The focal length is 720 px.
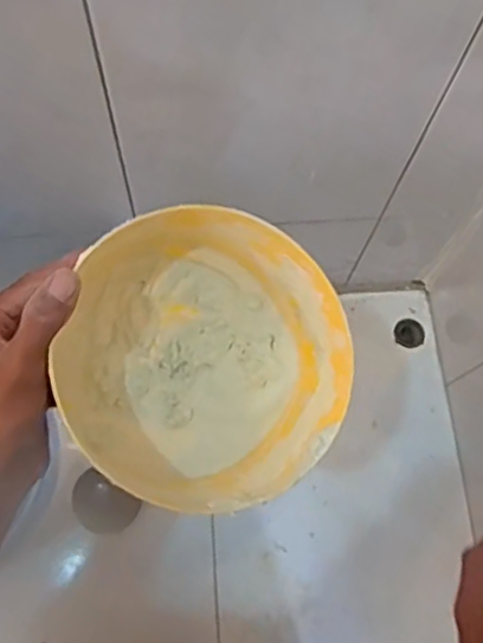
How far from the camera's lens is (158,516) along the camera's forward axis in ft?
2.837

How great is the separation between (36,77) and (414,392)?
60.5 centimetres

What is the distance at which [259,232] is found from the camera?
1.426 feet

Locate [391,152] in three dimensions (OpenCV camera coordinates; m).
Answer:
(0.130, -0.147, 0.622)

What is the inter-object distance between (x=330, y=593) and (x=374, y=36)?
2.038ft

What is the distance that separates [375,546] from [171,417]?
464 millimetres

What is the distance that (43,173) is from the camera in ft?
1.982

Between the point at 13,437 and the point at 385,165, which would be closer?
the point at 13,437

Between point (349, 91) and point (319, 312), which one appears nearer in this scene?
point (319, 312)

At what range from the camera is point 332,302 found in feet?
1.456

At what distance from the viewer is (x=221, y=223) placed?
431 millimetres

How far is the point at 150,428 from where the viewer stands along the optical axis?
0.479 m

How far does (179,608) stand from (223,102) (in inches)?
23.38

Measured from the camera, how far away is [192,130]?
55.2 centimetres

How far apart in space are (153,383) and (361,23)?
27.1 centimetres

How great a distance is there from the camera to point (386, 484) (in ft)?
2.871

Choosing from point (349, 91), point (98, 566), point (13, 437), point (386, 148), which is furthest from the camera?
point (98, 566)

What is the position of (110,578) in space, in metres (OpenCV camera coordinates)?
(-0.153, 0.300, 0.844)

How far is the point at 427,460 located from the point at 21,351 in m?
0.632

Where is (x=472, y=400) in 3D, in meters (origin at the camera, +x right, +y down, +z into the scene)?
(0.280, 0.096, 0.884)

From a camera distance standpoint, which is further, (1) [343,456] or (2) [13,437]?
(1) [343,456]

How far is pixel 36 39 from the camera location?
19.08 inches

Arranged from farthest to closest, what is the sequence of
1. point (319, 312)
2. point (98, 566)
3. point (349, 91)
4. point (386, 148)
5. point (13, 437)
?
point (98, 566) > point (386, 148) > point (349, 91) > point (319, 312) > point (13, 437)
